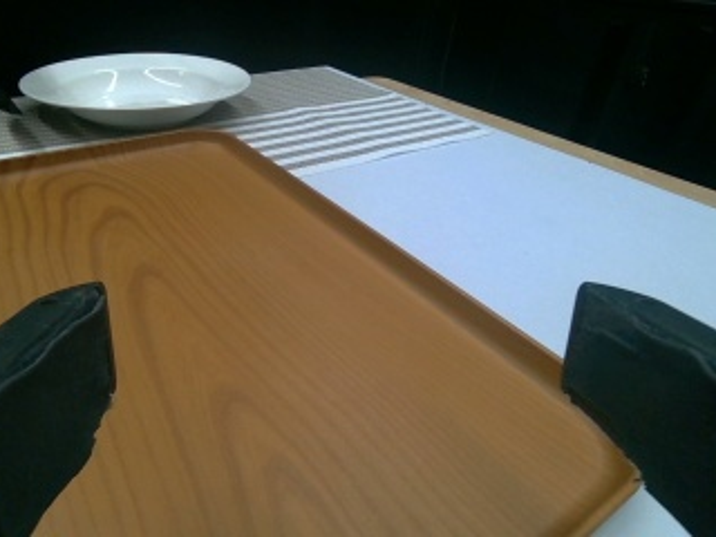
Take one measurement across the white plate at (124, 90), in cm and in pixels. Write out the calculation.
Actual size ≈ 19.6 cm
Opposite edges: (21, 91), (242, 91)
Size in the image = 242 - 21 = 221 px
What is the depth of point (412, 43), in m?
1.452
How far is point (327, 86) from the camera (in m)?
0.596
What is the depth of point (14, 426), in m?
0.062
